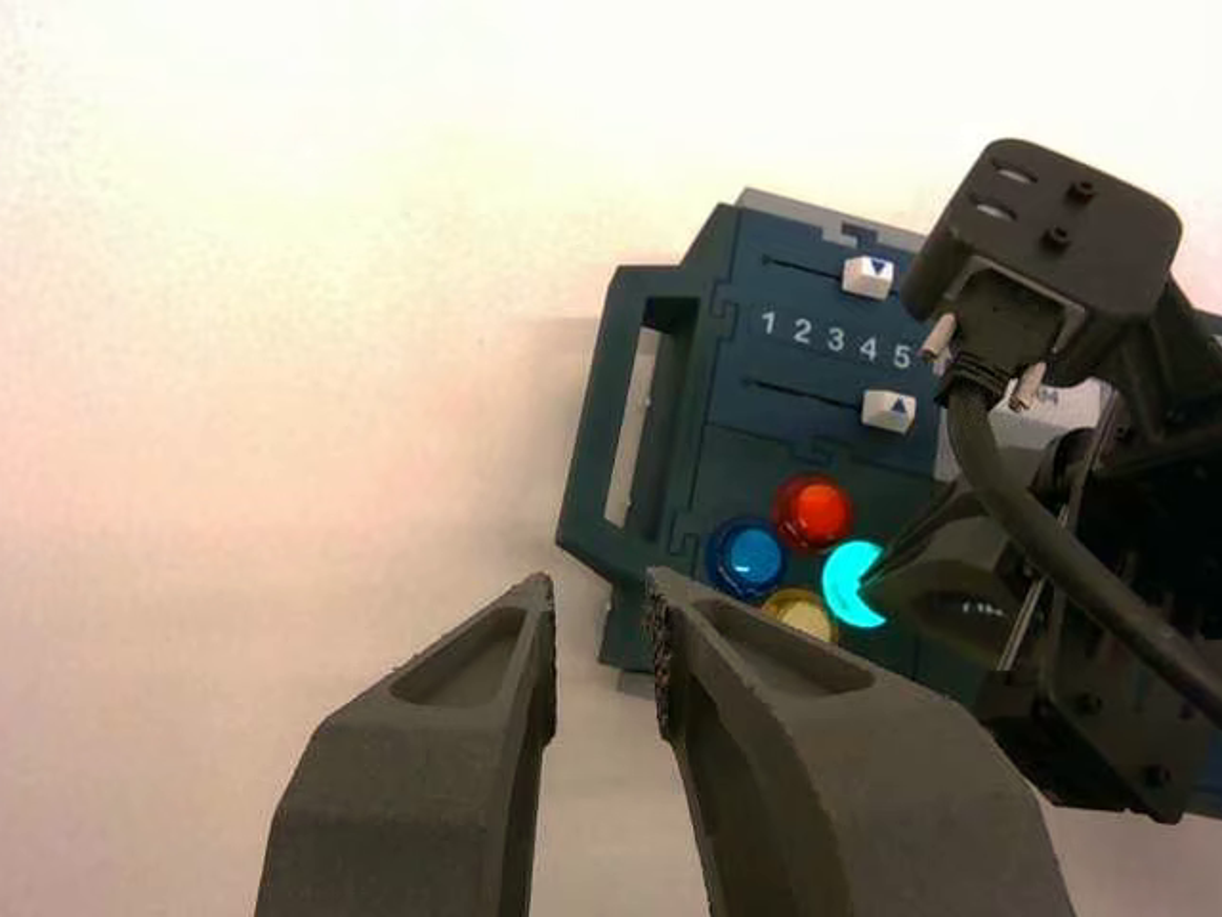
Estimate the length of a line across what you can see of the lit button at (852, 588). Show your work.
Physical size ≈ 3.3 cm
Edges: (850, 541), (854, 627)
Size in pixels = √((854 − 850)² + (627 − 541)²) = 86 px
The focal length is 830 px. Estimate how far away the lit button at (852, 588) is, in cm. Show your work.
Distance from the camera = focal length × physical size / size in pixels = 830 × 3.3 / 86 = 31.8 cm
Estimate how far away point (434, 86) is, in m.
0.443
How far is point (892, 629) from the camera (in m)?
0.324
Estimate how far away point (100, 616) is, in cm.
36.7
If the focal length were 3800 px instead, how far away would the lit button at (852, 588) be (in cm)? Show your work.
Distance from the camera = focal length × physical size / size in pixels = 3800 × 3.3 / 86 = 145.8 cm
